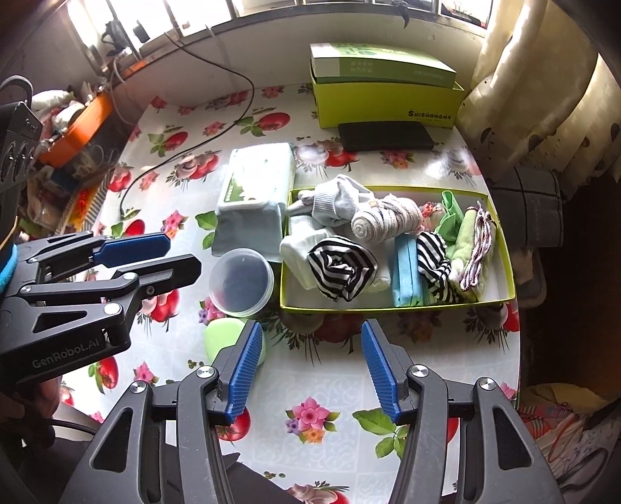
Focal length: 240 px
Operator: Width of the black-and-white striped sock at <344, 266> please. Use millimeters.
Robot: 65
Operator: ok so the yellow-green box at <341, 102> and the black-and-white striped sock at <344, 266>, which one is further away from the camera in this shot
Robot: yellow-green box
